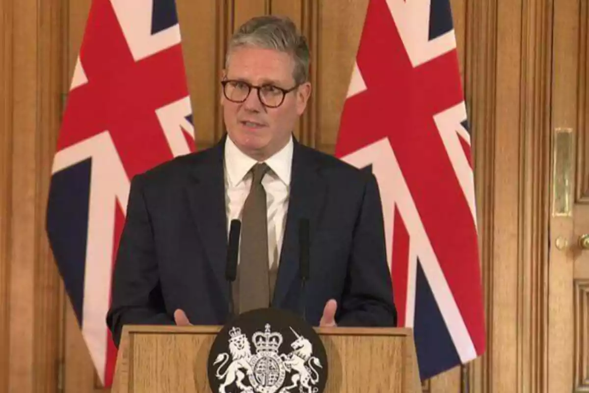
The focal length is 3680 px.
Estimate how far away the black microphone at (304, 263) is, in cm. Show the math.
Edge pixels: (304, 218), (304, 318)
Physical size parallel to the image plane ≈ 17.0 cm
Apparent size = 318 − 218 = 100 px
Depth = focal length × physical size / apparent size = 3680 × 17.0 / 100 = 625.6 cm
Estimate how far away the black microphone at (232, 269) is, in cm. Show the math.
Edge pixels: (238, 219), (231, 308)
Physical size parallel to the image plane ≈ 15.3 cm
Apparent size = √((238 − 231)² + (308 − 219)²) = 89 px
Depth = focal length × physical size / apparent size = 3680 × 15.3 / 89 = 632.6 cm
